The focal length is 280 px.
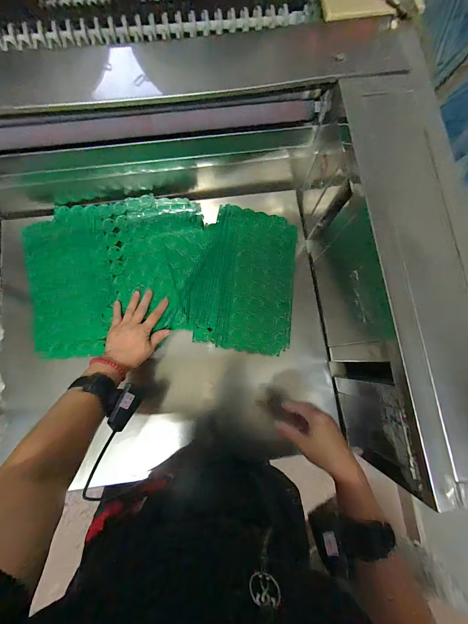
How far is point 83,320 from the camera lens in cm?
56.9

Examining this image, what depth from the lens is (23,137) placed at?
0.49 metres

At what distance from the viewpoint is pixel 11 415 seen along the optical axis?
0.56m

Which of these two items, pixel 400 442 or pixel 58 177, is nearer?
pixel 400 442

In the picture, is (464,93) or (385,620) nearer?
(385,620)

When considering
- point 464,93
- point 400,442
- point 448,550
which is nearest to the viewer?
point 400,442

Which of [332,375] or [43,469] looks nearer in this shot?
[43,469]

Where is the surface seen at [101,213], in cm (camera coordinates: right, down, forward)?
(-29.3, -21.8, 61.4)

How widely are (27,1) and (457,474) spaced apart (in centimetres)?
96.8

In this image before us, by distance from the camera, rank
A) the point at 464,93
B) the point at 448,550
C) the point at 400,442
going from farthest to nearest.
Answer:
the point at 464,93 → the point at 448,550 → the point at 400,442

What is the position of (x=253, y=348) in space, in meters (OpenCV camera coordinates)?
(0.040, 0.074, 0.559)

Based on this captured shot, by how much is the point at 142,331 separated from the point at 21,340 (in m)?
0.30

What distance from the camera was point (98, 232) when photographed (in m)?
0.60

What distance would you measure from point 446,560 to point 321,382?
3.339 ft

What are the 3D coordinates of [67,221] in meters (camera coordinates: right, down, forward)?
(-0.364, -0.198, 0.608)

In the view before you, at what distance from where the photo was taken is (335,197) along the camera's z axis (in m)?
0.48

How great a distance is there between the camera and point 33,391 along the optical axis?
1.913ft

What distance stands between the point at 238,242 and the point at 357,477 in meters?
0.46

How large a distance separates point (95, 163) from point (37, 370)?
17.82 inches

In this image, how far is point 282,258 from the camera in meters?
0.59

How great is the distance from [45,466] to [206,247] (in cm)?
45.4

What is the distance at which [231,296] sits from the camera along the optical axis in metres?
0.57

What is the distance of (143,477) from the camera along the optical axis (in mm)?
533
